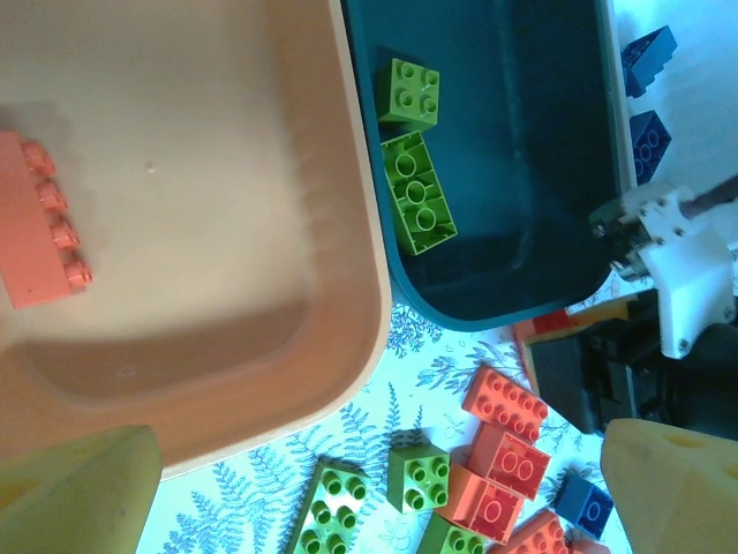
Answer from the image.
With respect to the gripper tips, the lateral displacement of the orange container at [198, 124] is 0.088 m to the left.
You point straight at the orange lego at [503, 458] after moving 0.081 m to the right and 0.158 m down.
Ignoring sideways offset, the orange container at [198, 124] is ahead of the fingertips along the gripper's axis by 0.161 m.
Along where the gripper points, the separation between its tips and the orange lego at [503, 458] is 0.139 m.
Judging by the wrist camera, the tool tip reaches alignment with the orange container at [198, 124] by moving up.
